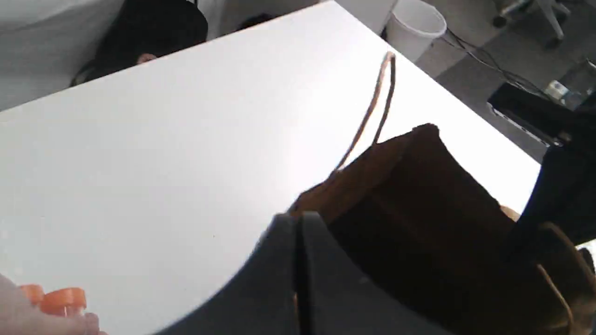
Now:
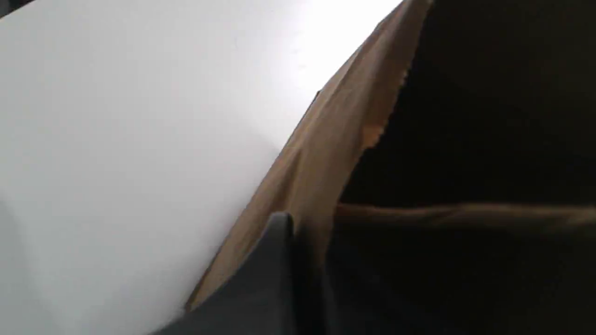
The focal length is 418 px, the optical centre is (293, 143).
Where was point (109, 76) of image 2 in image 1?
[160, 117]
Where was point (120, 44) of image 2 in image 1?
[171, 100]
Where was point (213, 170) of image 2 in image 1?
[218, 183]
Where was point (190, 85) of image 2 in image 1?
[212, 129]
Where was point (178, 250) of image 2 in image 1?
[183, 229]
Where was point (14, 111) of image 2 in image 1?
[95, 129]
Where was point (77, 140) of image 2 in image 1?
[130, 151]
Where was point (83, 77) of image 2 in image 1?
[143, 115]
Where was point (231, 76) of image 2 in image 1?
[242, 127]
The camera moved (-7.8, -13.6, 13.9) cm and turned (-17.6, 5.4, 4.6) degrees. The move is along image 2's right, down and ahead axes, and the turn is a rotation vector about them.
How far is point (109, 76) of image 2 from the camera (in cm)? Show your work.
Match in image 1: (160, 117)
Lens distortion: small
With the camera's turn undone = (160, 117) rotated by (17.6, -5.4, -4.6) degrees = (97, -8)
Shift in y = -8 - 76 = -84 px
Pixels from centre = -8 - 143 = -151 px
Depth = (focal length * move down - pixels from centre * move ahead) / shift = (418 * (-13.6) - (-151) * 13.9) / (-84) = (-5684.8 - (-2098.9)) / (-84) = -3585.9 / (-84) = 42.7 cm
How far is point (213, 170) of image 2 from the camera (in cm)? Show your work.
Match in image 1: (218, 183)
Lens distortion: small
With the camera's turn undone = (218, 183) rotated by (17.6, -5.4, -4.6) degrees = (173, 60)
Shift in y = 60 - 170 = -110 px
Pixels from centre = 60 - 143 = -83 px
Depth = (focal length * move down - pixels from centre * move ahead) / shift = (418 * (-13.6) - (-83) * 13.9) / (-110) = (-5684.8 - (-1153.7)) / (-110) = -4531.1 / (-110) = 41.2 cm
